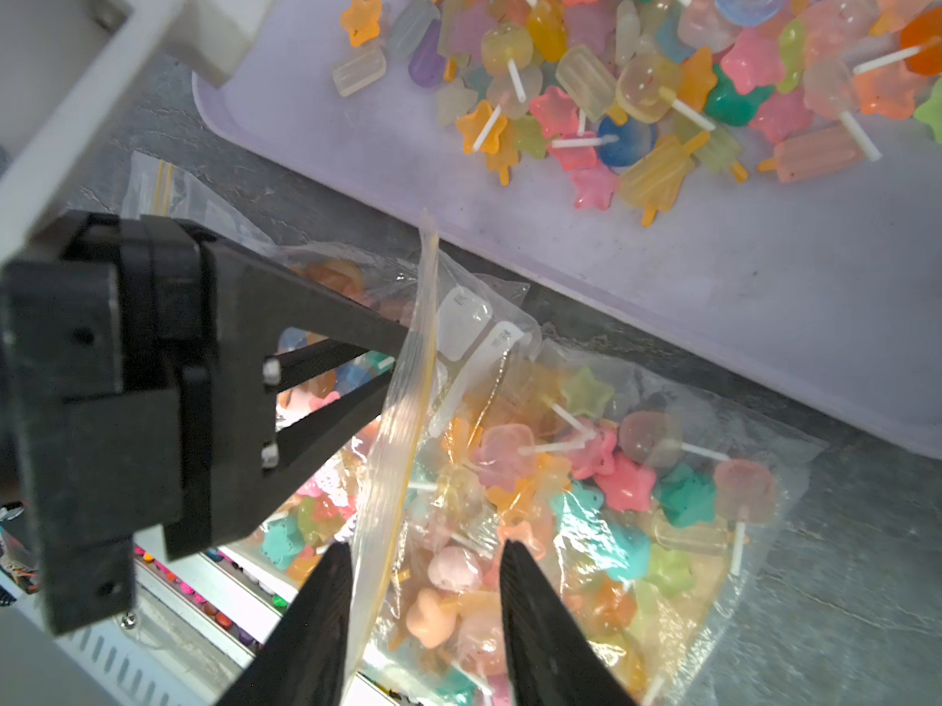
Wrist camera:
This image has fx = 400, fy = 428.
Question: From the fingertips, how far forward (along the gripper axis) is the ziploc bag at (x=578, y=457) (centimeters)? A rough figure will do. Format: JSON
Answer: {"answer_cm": 6}

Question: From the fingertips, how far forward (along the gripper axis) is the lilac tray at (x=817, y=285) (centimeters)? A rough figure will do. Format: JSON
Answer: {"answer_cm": 9}

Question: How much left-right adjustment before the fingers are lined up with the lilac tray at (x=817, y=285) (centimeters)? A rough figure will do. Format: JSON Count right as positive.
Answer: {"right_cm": 16}

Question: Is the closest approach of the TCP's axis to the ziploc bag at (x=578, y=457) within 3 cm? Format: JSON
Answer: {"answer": false}

